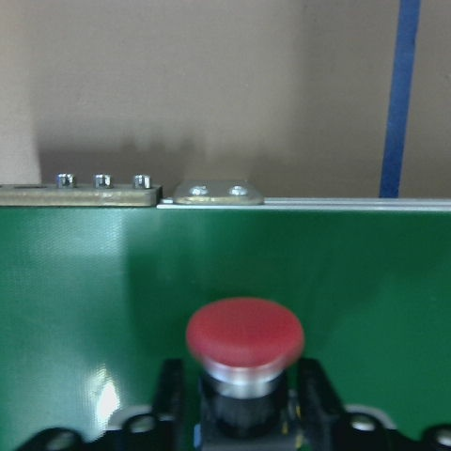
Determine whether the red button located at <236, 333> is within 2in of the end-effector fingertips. Yes.
